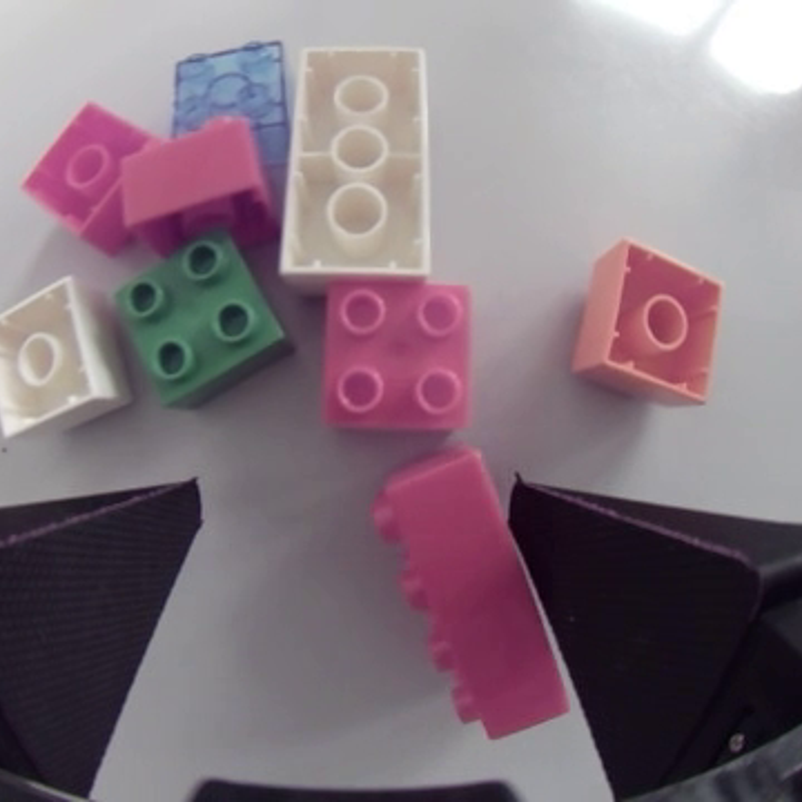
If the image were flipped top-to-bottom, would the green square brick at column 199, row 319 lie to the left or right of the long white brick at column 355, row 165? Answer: left
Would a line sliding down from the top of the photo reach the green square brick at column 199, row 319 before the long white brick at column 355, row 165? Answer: no
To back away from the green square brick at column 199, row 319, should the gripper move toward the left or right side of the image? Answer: right
